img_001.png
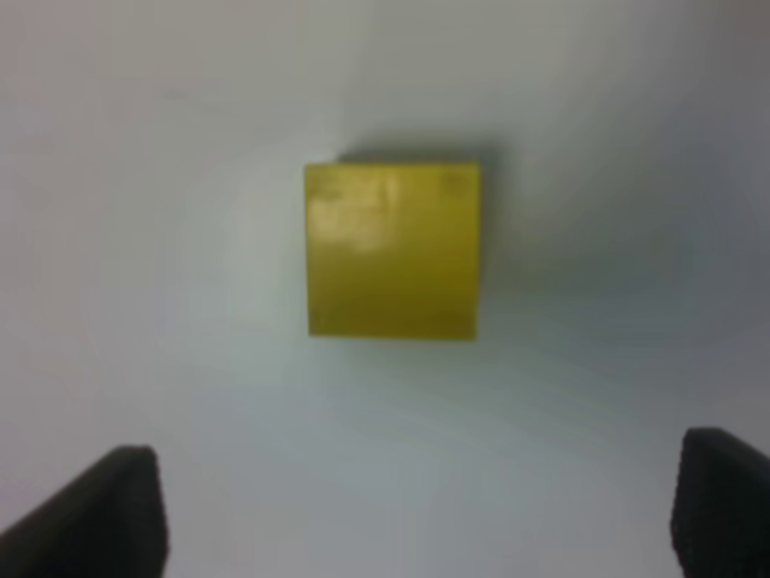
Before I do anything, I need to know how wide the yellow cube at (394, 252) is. Maybe 1.5in.
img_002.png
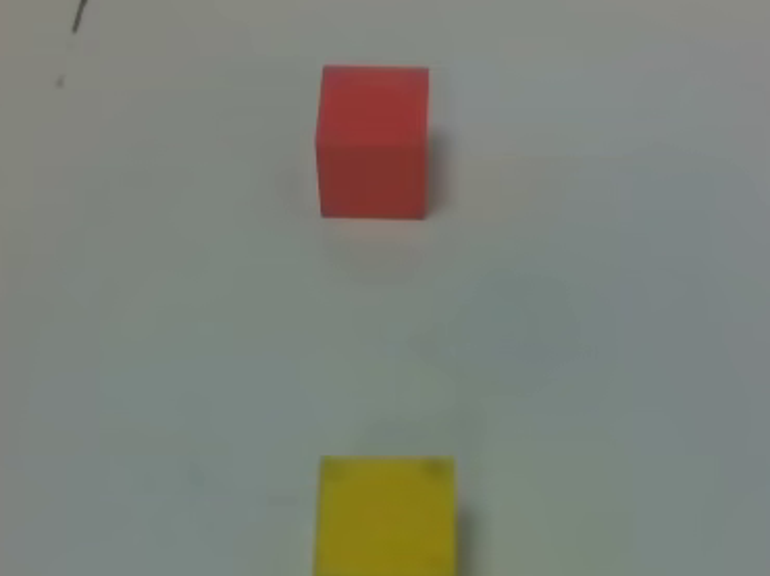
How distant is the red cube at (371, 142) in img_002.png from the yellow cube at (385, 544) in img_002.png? Estimated: 6.4in.
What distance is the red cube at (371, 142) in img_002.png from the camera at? 17.6in.
